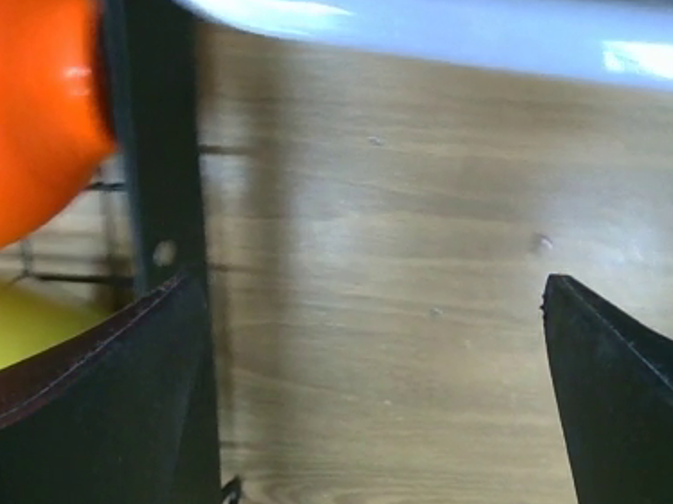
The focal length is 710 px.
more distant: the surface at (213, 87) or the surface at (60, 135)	surface at (213, 87)
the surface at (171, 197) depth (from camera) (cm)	22.1
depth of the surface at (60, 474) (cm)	9.2
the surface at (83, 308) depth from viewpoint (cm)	25.4
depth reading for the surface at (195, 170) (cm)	23.7
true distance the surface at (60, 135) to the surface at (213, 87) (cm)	8.0
